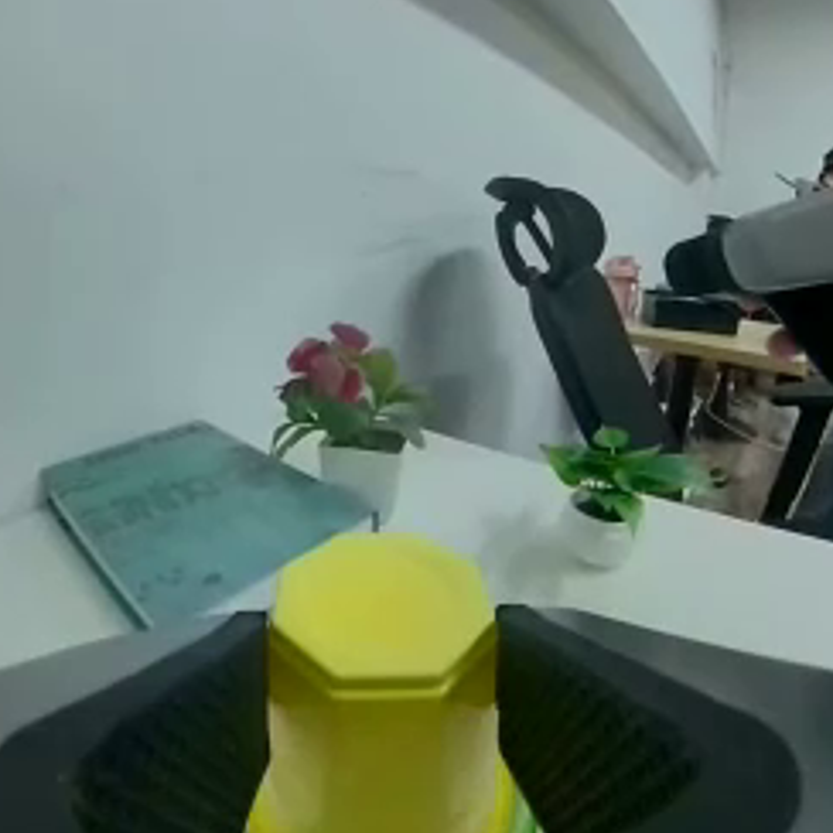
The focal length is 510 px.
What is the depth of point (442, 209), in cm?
82.3
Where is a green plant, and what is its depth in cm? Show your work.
Position in the image: (609, 476)
Edge pixels: (544, 448), (668, 497)
Size in pixels = sqrt((668 - 544)^2 + (497 - 448)^2) = 133 px
Actual size ≈ 9.1 cm
Distance = focal length * actual size / size in pixels = 510 * 9.1 / 133 = 34.9 cm
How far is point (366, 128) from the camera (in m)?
0.649
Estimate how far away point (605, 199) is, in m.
1.548
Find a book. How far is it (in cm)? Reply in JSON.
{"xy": [186, 517], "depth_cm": 34.7}
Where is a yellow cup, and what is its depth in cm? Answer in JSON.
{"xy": [411, 718], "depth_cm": 8.4}
